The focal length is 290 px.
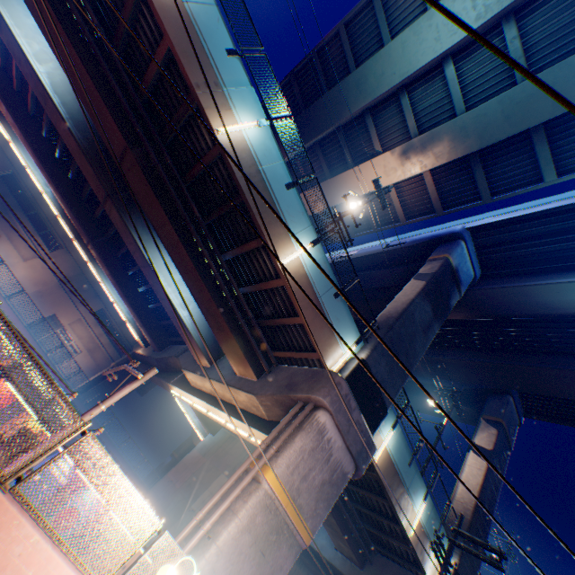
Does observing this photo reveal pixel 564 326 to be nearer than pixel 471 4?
No

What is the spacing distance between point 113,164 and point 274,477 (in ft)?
55.7

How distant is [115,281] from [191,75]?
2085 centimetres

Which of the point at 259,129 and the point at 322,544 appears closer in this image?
the point at 259,129

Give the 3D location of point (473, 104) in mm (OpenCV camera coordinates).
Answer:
(10779, -10622, 16703)

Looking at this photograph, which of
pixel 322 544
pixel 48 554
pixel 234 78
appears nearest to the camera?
pixel 48 554

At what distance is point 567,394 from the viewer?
2042 centimetres

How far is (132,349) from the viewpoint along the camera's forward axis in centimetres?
4422

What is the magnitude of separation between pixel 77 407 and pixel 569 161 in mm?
36672

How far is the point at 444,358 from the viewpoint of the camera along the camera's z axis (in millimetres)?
25922

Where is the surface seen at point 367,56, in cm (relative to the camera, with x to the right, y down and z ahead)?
(526, -1531, 1903)

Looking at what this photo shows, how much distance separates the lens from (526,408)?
24.8 meters

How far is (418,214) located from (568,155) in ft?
27.7

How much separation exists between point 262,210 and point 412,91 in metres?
15.2

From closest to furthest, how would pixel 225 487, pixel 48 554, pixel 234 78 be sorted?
pixel 48 554 < pixel 225 487 < pixel 234 78

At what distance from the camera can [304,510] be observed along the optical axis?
962 centimetres

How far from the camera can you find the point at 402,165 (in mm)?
19312

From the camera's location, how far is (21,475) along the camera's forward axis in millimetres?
4531

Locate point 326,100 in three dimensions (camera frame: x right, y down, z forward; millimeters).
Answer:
(2808, -13459, 20656)

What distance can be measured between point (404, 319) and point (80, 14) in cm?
1850

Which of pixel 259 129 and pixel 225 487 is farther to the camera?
pixel 259 129

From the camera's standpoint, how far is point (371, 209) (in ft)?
79.8

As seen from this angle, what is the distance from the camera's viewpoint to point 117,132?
11.3m
